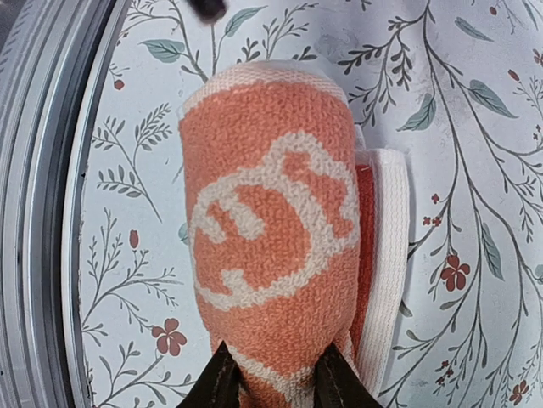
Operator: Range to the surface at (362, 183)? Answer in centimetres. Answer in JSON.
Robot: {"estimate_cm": 10.4}
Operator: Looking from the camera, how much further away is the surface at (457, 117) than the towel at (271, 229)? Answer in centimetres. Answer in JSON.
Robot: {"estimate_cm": 4.4}
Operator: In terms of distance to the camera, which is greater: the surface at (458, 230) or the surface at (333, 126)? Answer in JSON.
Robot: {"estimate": "surface at (458, 230)"}
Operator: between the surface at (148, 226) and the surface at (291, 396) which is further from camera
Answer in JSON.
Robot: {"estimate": "surface at (148, 226)"}
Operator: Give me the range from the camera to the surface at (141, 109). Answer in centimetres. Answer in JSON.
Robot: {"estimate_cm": 13.4}
